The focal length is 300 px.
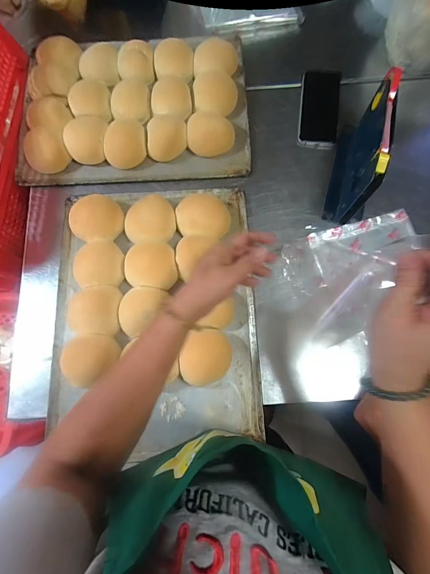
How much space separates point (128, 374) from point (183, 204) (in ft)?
1.015

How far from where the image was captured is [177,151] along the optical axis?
1.904 feet

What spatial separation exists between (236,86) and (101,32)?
0.402m

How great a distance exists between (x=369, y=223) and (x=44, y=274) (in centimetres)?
59.0

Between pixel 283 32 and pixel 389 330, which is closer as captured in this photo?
pixel 389 330

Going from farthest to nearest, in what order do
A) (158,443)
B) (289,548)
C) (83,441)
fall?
1. (158,443)
2. (83,441)
3. (289,548)

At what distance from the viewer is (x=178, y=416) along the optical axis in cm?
47.0

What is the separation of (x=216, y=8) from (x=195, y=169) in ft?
1.254

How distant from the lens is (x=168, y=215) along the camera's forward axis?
0.527 metres

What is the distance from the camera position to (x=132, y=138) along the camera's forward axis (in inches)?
21.98

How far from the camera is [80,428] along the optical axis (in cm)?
28.4

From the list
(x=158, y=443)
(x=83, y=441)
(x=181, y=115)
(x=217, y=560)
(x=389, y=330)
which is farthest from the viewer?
(x=181, y=115)

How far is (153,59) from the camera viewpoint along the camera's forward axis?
2.053 ft

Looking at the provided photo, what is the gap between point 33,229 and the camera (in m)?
0.562

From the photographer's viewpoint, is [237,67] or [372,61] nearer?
[237,67]

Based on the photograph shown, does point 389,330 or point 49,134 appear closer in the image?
point 389,330

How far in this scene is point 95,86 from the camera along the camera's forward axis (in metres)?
0.601

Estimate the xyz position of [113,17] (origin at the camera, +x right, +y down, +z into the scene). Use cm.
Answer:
(-24.7, -65.5, 74.1)

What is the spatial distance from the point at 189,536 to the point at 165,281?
1.113 feet

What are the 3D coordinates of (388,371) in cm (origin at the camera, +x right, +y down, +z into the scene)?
(14.7, 7.2, 25.8)

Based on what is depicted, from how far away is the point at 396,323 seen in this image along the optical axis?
249 millimetres

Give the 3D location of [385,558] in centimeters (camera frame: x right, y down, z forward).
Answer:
(12.5, 20.0, 22.4)

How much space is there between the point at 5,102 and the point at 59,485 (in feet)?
2.409
